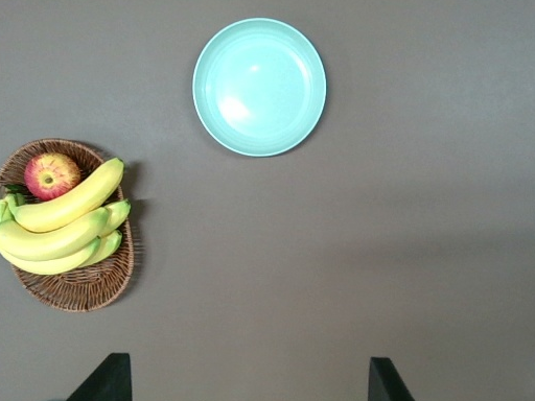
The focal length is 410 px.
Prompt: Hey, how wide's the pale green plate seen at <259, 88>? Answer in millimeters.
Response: around 200 millimeters

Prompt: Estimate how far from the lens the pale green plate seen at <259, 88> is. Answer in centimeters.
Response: around 62.1 centimeters

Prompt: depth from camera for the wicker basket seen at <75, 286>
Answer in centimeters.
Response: around 67.9 centimeters

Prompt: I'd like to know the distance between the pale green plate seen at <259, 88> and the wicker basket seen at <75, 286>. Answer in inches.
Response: around 17.6 inches

